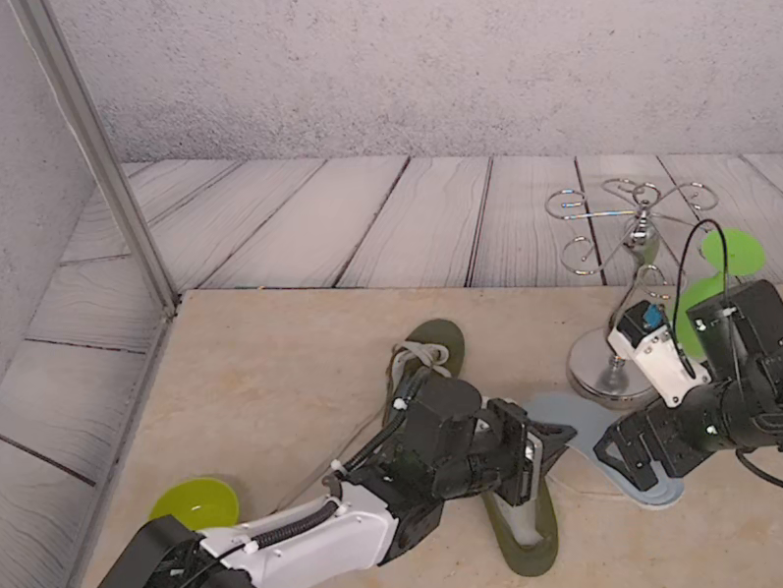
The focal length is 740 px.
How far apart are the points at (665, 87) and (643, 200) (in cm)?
21.0
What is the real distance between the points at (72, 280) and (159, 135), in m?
0.236
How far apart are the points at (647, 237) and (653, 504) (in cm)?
35.3
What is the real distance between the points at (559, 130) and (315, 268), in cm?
46.9
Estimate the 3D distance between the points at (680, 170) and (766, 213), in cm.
16.8
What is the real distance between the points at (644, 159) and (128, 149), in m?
0.746
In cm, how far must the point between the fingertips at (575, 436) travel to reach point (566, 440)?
3.3
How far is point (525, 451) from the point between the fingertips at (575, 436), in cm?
10.0
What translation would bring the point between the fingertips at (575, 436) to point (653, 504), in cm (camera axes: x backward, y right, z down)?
11.7, 6.1, 5.3
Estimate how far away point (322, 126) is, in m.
1.045
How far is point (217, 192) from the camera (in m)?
1.123
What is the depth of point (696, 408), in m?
0.620
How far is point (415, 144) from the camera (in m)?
1.064
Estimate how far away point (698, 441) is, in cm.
62.5
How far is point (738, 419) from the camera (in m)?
0.577
